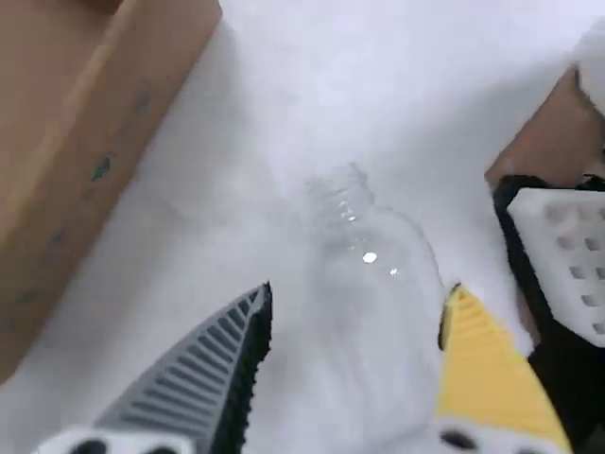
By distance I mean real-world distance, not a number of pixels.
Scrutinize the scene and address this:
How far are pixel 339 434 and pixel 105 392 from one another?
0.095 m

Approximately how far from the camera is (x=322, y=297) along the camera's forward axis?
166mm

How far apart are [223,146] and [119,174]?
0.122ft

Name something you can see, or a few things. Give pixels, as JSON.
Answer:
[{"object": "clear bottle", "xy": [378, 284]}]

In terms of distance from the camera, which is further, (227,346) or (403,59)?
(403,59)

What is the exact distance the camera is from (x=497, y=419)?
2.98 inches

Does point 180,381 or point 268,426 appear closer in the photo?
point 180,381

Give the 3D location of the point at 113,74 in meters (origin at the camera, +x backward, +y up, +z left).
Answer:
(-0.112, 0.039, 0.047)

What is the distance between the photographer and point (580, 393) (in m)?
0.160

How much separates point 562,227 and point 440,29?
80mm

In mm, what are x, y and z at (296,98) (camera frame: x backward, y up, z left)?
(-154, 45, 0)

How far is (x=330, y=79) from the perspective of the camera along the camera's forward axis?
15.3 cm

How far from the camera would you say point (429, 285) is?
0.164 metres

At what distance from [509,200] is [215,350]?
0.382 ft

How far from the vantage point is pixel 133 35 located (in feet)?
0.360

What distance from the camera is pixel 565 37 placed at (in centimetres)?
15.3

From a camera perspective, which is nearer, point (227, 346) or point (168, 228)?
point (227, 346)

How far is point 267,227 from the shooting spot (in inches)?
6.26
